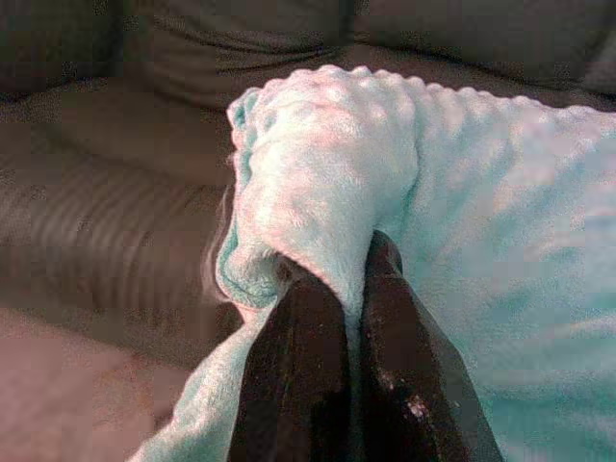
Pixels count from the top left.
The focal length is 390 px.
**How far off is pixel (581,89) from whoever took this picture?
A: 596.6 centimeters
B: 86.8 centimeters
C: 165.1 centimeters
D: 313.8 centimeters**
B

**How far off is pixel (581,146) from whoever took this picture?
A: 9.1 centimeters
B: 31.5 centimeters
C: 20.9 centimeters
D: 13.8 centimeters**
D

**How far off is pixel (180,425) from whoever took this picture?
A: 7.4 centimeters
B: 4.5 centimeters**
A

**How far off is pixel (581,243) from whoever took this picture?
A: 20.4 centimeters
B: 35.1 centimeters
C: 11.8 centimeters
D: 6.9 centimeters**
C

